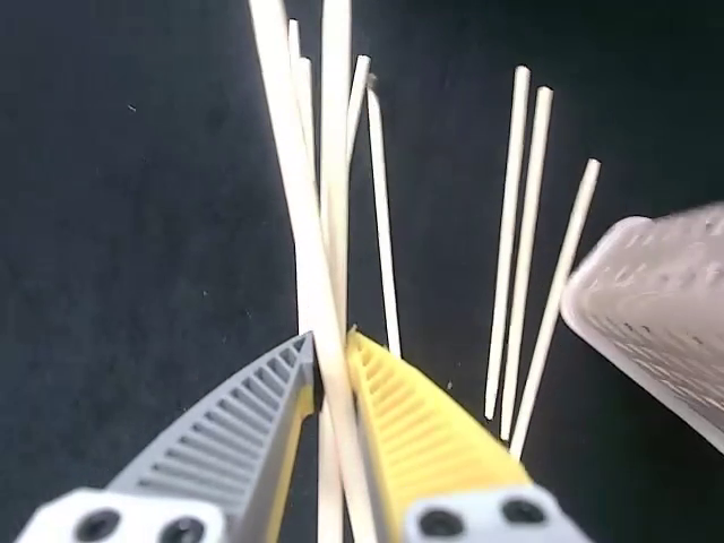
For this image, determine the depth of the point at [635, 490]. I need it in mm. ~274 millimeters.
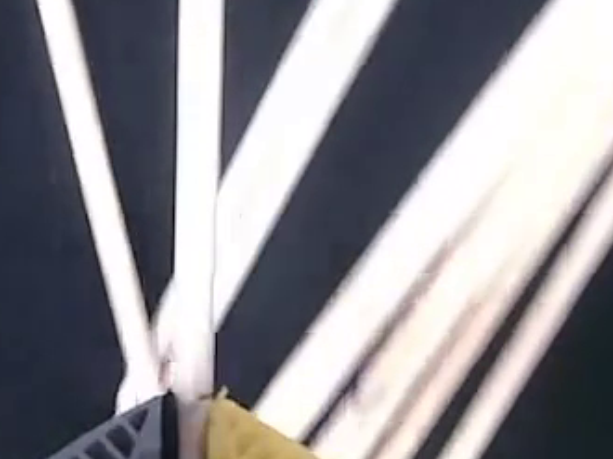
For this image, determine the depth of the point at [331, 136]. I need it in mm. ~169 millimeters.
